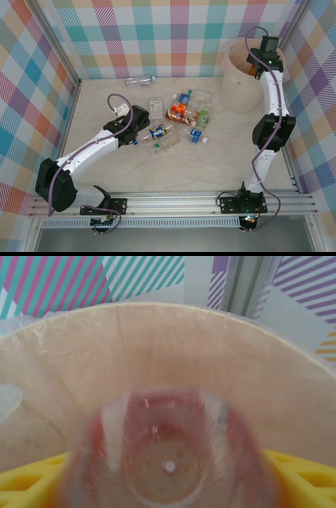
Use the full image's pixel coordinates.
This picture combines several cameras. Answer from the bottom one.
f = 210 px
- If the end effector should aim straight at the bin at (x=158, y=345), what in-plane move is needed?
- To center the bin at (x=158, y=345) on the tool axis, the gripper moves 0.8 centimetres left and 2.6 centimetres up.
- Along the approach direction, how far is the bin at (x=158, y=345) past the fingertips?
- In the gripper's forward direction, the gap from the tips to the bin at (x=158, y=345) measures 9.4 centimetres.
